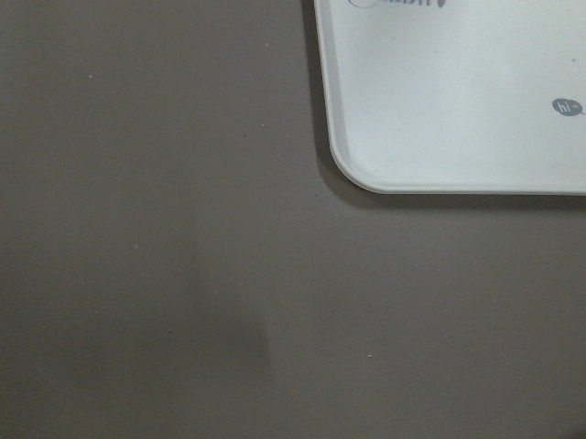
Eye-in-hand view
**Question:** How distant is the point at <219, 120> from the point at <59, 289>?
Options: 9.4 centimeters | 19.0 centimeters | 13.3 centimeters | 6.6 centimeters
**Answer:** 13.3 centimeters

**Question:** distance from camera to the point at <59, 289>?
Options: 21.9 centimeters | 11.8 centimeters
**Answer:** 21.9 centimeters

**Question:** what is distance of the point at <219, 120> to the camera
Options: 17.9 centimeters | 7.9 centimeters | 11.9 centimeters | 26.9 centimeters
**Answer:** 26.9 centimeters

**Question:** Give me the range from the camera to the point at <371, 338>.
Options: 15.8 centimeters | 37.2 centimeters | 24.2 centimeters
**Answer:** 24.2 centimeters

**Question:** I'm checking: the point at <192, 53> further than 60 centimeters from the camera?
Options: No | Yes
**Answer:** No

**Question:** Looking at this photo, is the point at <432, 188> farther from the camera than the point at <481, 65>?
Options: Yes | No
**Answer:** No

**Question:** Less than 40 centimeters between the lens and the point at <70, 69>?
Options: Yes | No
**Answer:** Yes

